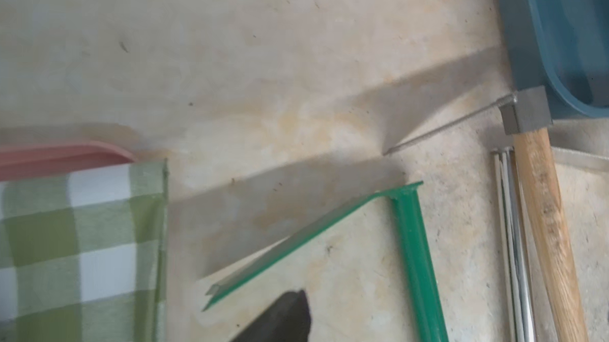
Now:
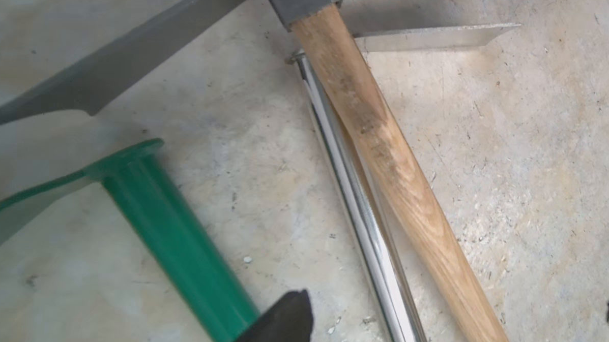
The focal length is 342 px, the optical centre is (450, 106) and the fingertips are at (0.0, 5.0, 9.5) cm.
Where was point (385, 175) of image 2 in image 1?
[551, 247]
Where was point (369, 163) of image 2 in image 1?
[541, 235]
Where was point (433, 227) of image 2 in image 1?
[573, 299]
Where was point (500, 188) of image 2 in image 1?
[605, 291]
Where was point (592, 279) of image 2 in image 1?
out of view
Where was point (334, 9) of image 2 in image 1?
[546, 130]
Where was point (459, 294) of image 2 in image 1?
out of view
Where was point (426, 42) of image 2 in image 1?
[567, 159]
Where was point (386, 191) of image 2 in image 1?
[547, 260]
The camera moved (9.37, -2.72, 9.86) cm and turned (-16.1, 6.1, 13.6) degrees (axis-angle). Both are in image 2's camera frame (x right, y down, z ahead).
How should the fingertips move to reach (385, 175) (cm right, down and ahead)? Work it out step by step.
Same point in image 1: (551, 247)
Lens distortion: small
Corrected for the turn = (551, 247) rotated by (16.1, -6.1, -13.6) degrees = (524, 122)
Disparity in x = 524 − 385 = 139 px
Pixels from centre = 524 − 450 = 74 px
Depth = (focal length × move right − pixels from centre × move ahead) / disparity = (342 × 9.37 − 74 × 9.86) / 139 = (3204.54 − 729.64) / 139 = 2474.9 / 139 = 17.8 cm
Right of the camera ≈ -3.4 cm
Down from the camera ≈ 3.4 cm
Offset = (right, down, depth) − fingertips = (-3.4, 3.4, 17.8) − (0.0, 5.0, 9.5) = (-3.4, -1.6, 8.3) cm
Between the fingers? no
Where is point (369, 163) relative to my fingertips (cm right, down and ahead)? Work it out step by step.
Same point in image 1: (541, 235)
Lens distortion: small
Corrected for the turn = (541, 235) rotated by (16.1, -6.1, -13.6) degrees = (514, 114)
Disparity in x = 514 − 369 = 145 px
Pixels from centre = 514 − 450 = 64 px
Depth = (focal length × move right − pixels from centre × move ahead) / disparity = (342 × 9.37 − 64 × 9.86) / 145 = (3204.54 − 631.04) / 145 = 2573.5 / 145 = 17.7 cm
Right of the camera ≈ -4.2 cm
Down from the camera ≈ 2.8 cm
Offset = (right, down, depth) − fingertips = (-4.2, 2.8, 17.7) − (0.0, 5.0, 9.5) = (-4.2, -2.2, 8.2) cm
Between the fingers? no
